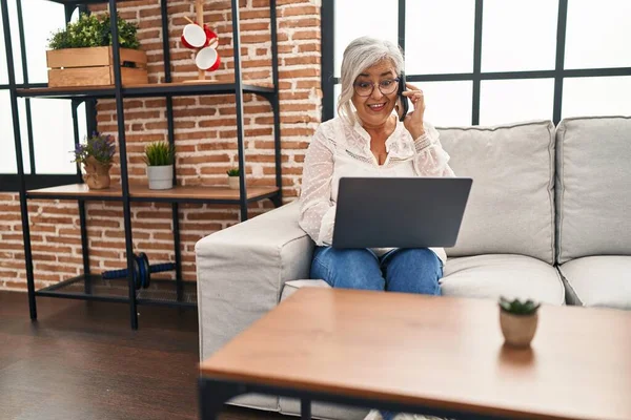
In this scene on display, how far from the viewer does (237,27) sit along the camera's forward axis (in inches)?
92.0

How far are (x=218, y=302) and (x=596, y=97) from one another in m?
1.87

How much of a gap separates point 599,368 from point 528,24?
1956mm

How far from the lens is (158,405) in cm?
192

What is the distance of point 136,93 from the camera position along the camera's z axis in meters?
2.53

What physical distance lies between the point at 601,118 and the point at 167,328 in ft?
6.81

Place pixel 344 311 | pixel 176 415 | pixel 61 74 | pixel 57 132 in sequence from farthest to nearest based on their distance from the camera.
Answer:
pixel 57 132, pixel 61 74, pixel 176 415, pixel 344 311

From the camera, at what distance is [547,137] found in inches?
86.4

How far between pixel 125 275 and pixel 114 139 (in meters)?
0.74

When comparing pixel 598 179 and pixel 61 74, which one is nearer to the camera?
pixel 598 179

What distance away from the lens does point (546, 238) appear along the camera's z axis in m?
2.13

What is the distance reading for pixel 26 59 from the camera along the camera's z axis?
10.3 feet

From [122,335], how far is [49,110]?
4.60ft

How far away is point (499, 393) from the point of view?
2.90ft

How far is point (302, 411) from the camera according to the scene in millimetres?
1443

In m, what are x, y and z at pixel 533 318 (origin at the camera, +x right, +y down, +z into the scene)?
(0.40, 0.20, 1.04)

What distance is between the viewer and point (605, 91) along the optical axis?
2473mm

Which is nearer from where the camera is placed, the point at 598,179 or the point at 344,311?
the point at 344,311

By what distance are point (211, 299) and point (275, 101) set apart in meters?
1.19

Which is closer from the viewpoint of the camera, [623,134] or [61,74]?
[623,134]

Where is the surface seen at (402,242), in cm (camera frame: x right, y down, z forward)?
(24, 9, 154)

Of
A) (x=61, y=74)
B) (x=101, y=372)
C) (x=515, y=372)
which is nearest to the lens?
(x=515, y=372)

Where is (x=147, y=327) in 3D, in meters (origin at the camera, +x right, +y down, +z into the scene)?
(-0.80, 0.56, 2.68)
